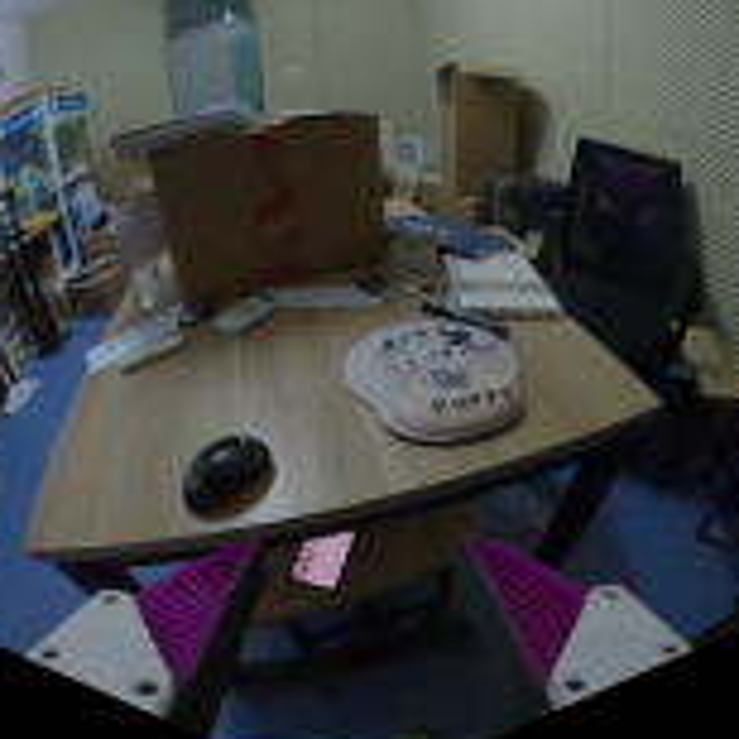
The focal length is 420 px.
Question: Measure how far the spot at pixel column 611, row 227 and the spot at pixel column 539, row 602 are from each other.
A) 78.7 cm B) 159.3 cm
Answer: B) 159.3 cm

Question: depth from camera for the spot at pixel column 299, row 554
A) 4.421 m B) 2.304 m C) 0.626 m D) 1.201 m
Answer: C) 0.626 m

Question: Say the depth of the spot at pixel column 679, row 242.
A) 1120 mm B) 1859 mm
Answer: A) 1120 mm

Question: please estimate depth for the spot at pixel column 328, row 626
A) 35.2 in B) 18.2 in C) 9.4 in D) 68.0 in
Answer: A) 35.2 in

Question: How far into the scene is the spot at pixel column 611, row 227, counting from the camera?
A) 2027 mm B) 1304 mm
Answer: B) 1304 mm

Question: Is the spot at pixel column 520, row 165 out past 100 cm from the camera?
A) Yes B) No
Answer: A) Yes

